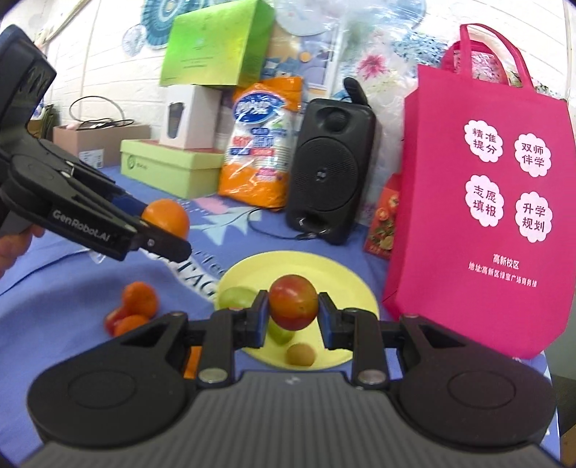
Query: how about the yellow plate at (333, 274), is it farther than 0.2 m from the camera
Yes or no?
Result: Yes.
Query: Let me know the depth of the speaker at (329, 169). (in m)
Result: Around 0.409 m.
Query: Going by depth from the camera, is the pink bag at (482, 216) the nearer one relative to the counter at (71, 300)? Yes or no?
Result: No.
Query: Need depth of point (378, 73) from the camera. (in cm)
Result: Around 42.8 cm.
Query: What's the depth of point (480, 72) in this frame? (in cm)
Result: Around 32.7 cm.
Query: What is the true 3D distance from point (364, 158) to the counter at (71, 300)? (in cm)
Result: Around 43.7 cm.
